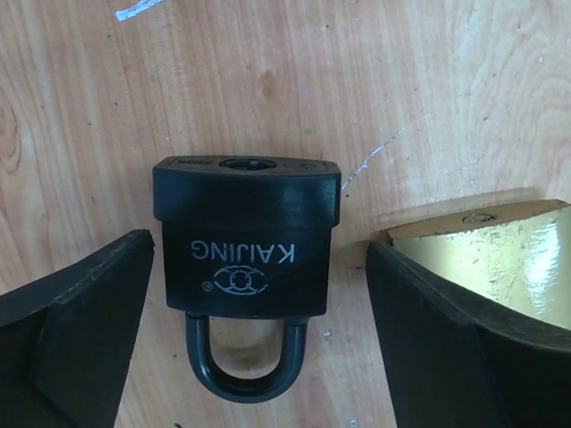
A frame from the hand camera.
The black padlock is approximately five centimetres in width.
